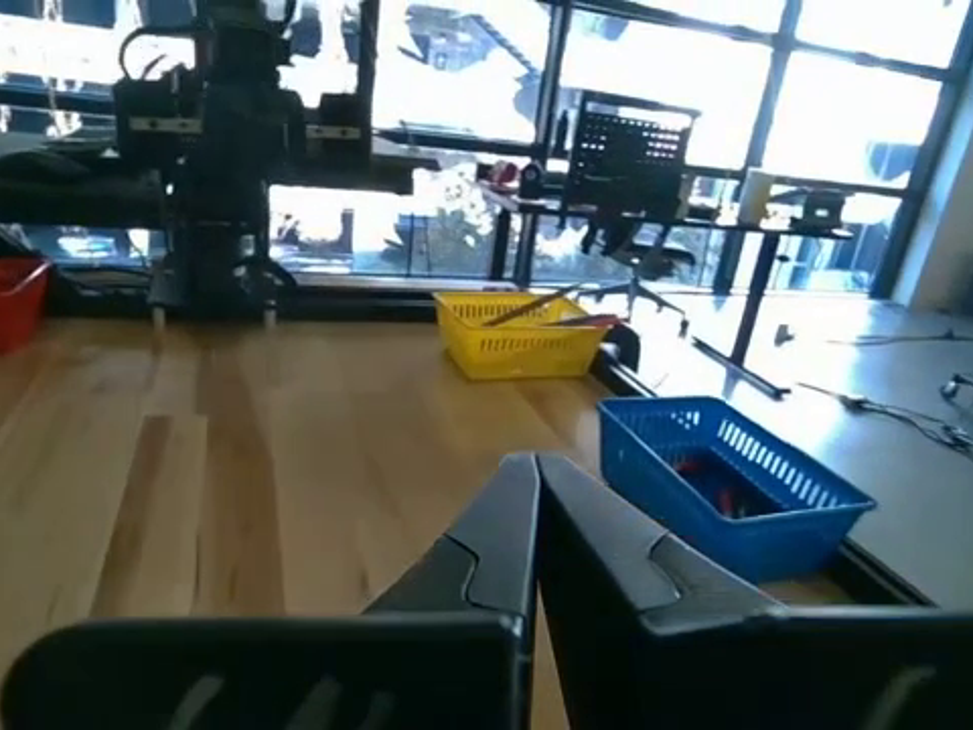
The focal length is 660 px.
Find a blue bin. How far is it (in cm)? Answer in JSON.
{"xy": [775, 546], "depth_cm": 36.5}
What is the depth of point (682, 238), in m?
3.917
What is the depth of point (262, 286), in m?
0.702
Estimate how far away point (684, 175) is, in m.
2.498
